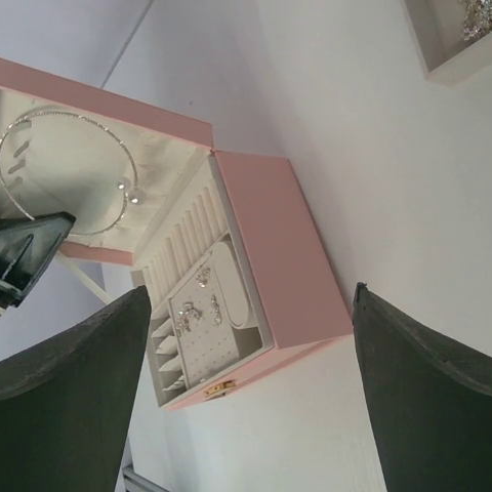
If the robot was trying to centre the lid, did its aim overshoot to the left? -> no
Suppose a robot must pull the lid, not push it, so it lines up with the image centre. Which side of the lid should the gripper hold, right or left? -> right
